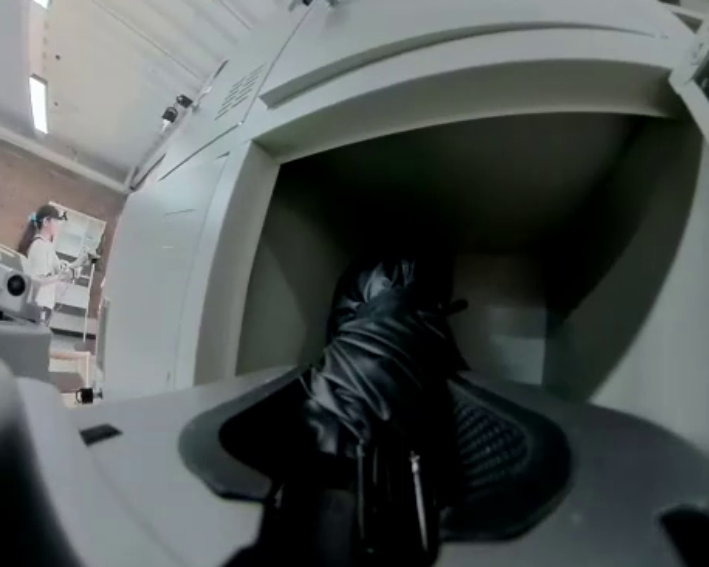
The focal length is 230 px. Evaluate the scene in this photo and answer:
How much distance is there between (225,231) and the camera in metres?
0.141

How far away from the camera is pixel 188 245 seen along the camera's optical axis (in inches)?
6.26

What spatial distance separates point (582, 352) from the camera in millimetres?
189

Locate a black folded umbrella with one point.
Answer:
[378, 341]

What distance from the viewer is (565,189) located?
0.171 m

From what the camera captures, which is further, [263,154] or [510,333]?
[510,333]

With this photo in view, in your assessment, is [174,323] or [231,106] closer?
[174,323]

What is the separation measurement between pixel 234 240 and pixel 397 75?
0.137m

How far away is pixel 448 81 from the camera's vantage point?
80 mm

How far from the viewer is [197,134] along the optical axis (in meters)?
0.237

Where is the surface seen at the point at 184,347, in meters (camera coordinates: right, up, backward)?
(-0.109, -0.043, -0.137)

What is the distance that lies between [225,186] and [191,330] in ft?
0.321

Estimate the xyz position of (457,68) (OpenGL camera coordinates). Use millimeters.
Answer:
(44, 97, -73)

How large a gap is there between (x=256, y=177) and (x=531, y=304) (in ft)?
1.473

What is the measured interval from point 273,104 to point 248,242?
106 mm

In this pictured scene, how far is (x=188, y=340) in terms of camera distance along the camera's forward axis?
0.446 ft

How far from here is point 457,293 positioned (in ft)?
1.394

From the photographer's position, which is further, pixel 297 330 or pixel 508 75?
pixel 297 330
